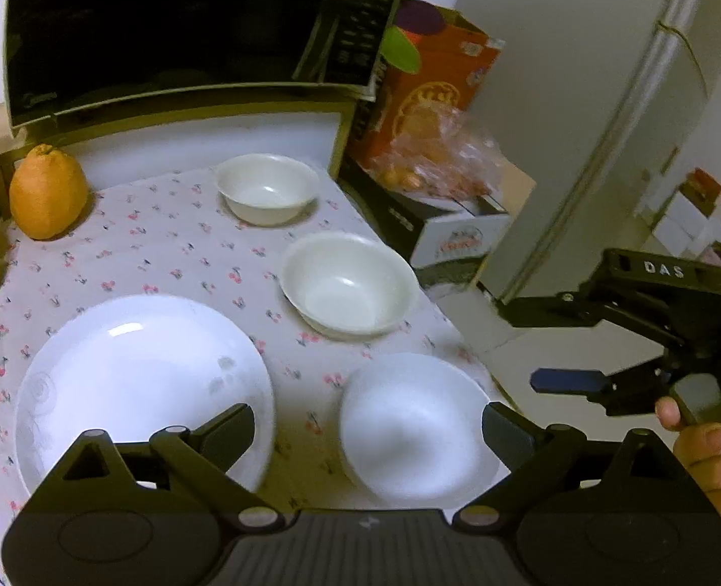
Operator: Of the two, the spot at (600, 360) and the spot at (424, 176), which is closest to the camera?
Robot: In the depth comparison of the spot at (600, 360) and the spot at (424, 176), the closer one is the spot at (424, 176).
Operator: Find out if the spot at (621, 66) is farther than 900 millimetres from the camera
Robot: no
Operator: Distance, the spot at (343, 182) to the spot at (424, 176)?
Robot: The direct distance between the spot at (343, 182) and the spot at (424, 176) works out to 207 millimetres.
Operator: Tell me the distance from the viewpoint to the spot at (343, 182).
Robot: The estimated depth of the spot at (343, 182) from the camera is 783 millimetres.
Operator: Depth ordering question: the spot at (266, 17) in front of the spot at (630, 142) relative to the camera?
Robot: yes
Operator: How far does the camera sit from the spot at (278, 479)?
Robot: From the lens, the spot at (278, 479) is about 214 millimetres away.
